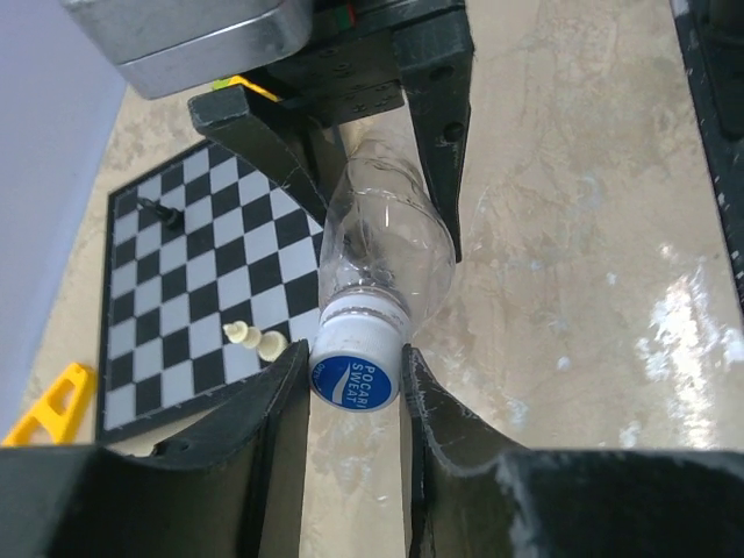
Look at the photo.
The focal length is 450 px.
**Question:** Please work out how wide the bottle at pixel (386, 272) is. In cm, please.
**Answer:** Approx. 5.2 centimeters

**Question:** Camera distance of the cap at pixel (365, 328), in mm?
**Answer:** Approx. 139 millimeters

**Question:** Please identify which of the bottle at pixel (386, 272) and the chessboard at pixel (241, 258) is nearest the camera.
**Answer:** The bottle

